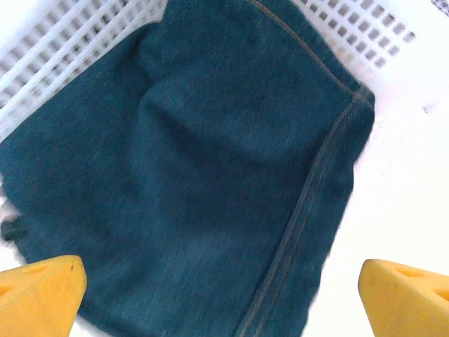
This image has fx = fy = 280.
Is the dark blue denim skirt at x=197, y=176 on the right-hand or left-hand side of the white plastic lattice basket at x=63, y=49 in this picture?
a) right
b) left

a

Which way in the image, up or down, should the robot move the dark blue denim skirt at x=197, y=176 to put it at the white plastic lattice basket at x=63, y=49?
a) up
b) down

a

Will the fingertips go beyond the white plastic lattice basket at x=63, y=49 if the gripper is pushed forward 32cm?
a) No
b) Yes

b

